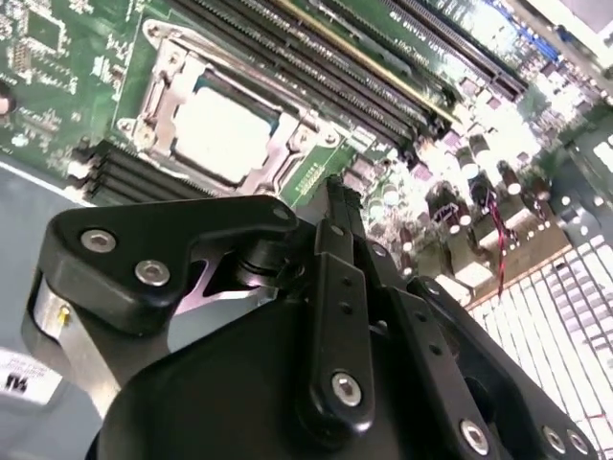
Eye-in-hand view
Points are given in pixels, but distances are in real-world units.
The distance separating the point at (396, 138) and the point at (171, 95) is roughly 4.3 in.
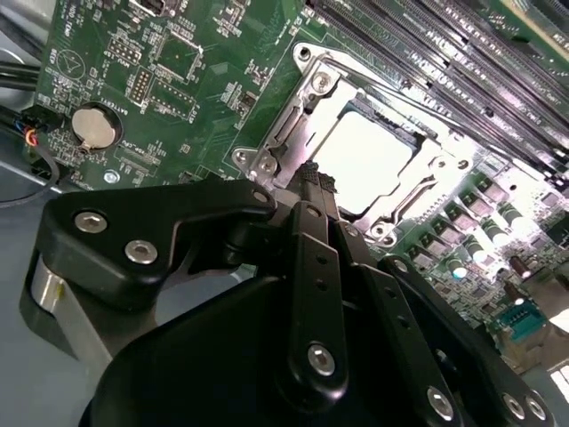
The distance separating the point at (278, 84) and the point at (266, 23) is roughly 1.0 in.
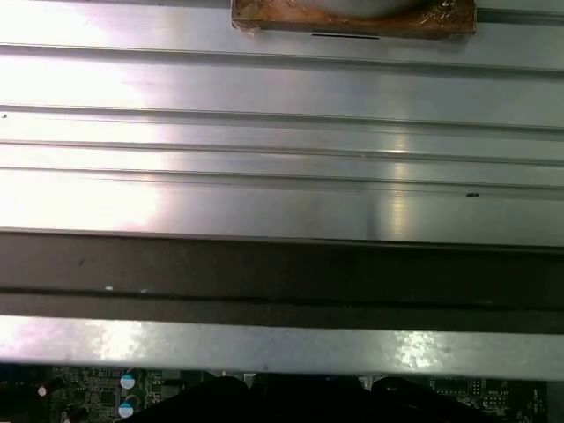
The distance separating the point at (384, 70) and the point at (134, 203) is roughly 7.4 in.
